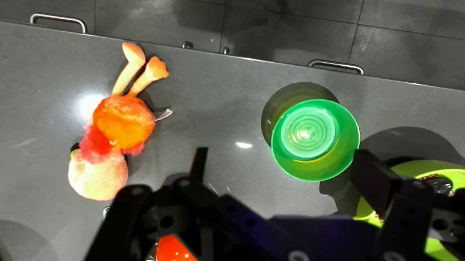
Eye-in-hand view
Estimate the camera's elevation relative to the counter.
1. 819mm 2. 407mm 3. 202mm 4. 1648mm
2
